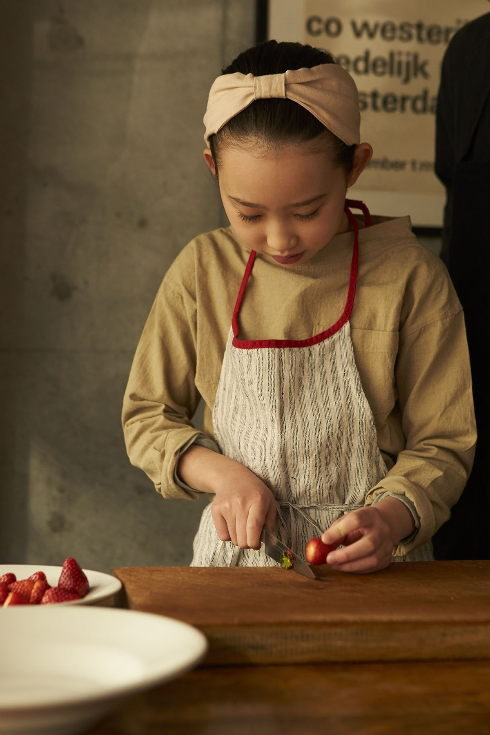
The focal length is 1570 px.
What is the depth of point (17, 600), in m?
1.33
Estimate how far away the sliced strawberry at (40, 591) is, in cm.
134.4
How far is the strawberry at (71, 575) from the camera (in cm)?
135.0
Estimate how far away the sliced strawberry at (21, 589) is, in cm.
135.3
